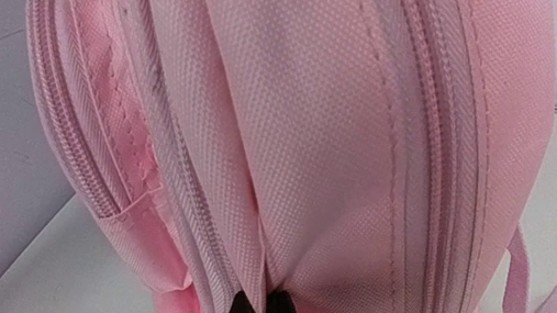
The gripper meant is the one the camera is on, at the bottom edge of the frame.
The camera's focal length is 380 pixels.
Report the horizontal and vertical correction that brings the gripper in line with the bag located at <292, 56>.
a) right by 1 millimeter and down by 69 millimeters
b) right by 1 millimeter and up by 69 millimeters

b

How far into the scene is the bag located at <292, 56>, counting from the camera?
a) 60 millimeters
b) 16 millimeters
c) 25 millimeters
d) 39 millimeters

a

